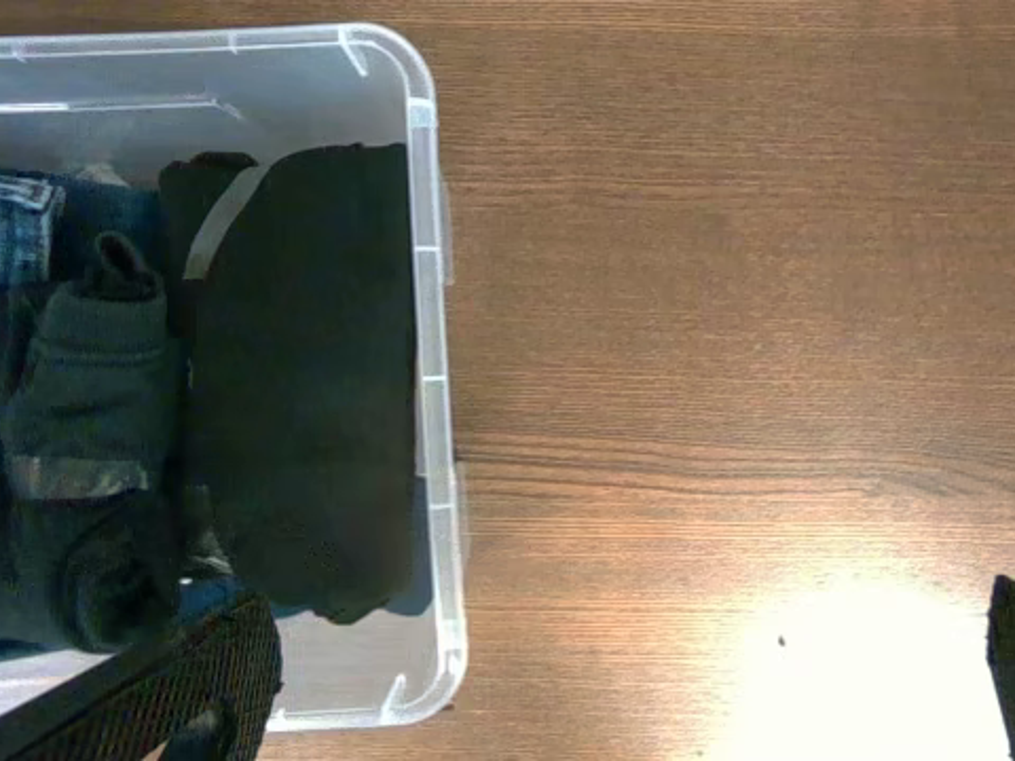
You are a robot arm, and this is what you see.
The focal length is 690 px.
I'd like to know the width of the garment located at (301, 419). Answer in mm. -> 82
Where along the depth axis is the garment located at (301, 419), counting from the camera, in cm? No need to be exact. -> 27
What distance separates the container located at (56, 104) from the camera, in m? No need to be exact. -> 0.29
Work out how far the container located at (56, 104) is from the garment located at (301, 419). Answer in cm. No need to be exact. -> 18
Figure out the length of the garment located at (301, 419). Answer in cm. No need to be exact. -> 18
